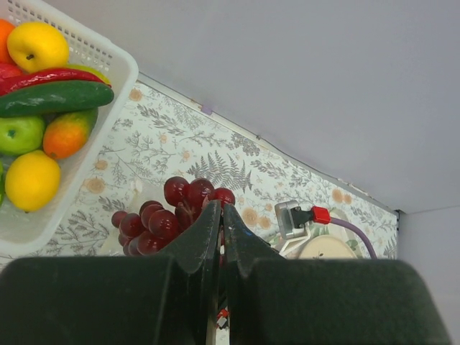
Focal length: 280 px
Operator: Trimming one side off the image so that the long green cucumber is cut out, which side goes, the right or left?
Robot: Left
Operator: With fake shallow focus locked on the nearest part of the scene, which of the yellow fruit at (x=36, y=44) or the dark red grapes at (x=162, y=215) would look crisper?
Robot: The dark red grapes
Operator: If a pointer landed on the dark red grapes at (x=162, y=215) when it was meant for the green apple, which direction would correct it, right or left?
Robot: Left
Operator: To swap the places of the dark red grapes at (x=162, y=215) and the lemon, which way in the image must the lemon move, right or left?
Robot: Right
